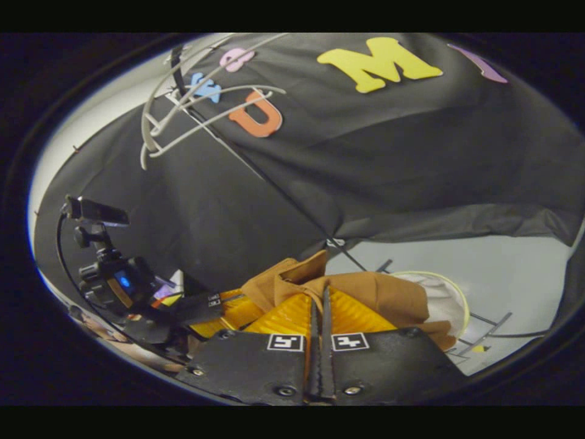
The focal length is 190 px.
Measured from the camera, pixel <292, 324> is 9 centimeters away.
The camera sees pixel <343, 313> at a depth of 10 centimeters.
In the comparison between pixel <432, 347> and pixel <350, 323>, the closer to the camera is pixel <432, 347>.
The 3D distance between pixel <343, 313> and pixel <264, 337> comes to 5 centimeters.
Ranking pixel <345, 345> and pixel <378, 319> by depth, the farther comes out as pixel <378, 319>.
